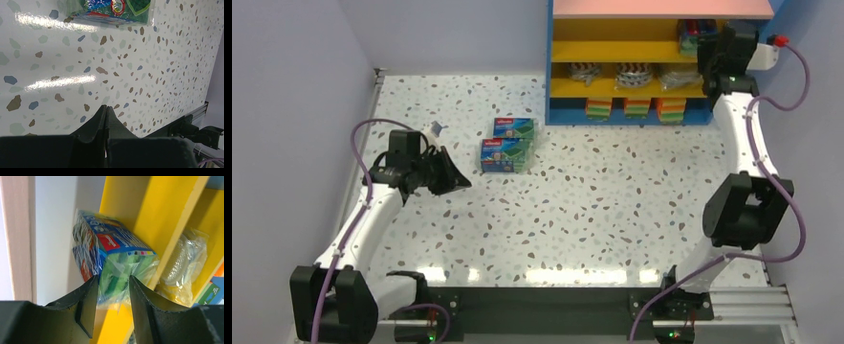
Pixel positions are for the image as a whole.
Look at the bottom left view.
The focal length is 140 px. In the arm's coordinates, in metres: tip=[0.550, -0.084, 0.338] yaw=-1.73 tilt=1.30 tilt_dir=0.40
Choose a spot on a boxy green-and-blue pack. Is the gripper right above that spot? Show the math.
Boxy green-and-blue pack: at (115, 246)
Spot straight below the gripper: (113, 278)
Error right in the picture ≈ 0.011 m
Error up in the picture ≈ 0.034 m
Picture right, in the arm's axes = (cos(yaw), sin(yaw)) = (cos(-1.73), sin(-1.73)) = (-0.159, -0.987)
Picture up, in the arm's axes = (-sin(yaw), cos(yaw)) = (0.987, -0.159)
Move = error right · picture right + error up · picture up = 0.011 · (-0.159, -0.987) + 0.034 · (0.987, -0.159) = (0.032, -0.016) m
New position = tip + move = (0.550, -0.084) + (0.032, -0.016) = (0.582, -0.100) m
Length of the move = √(0.032² + (-0.016)²) = 0.036 m
Lined up (within 0.02 m)? 0.036 ≥ 0.02, so no
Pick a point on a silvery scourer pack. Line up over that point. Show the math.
Silvery scourer pack: at (182, 260)
Spot straight below the gripper: (113, 278)
Error right in the picture ≈ -0.005 m (as if seen from straight overhead; perspective puts the point's pixel right of the landing spot)
Error up in the picture ≈ 0.027 m
Picture right, in the arm's axes = (cos(yaw), sin(yaw)) = (cos(-1.73), sin(-1.73)) = (-0.159, -0.987)
Picture up, in the arm's axes = (-sin(yaw), cos(yaw)) = (0.987, -0.159)
Move = error right · picture right + error up · picture up = -0.005 · (-0.159, -0.987) + 0.027 · (0.987, -0.159) = (0.027, 0.001) m
New position = tip + move = (0.550, -0.084) + (0.027, 0.001) = (0.577, -0.083) m
Length of the move = √(0.027² + 0.001²) = 0.027 m
Lined up to begin with (within 0.02 m)? 0.027 ≥ 0.02, so no
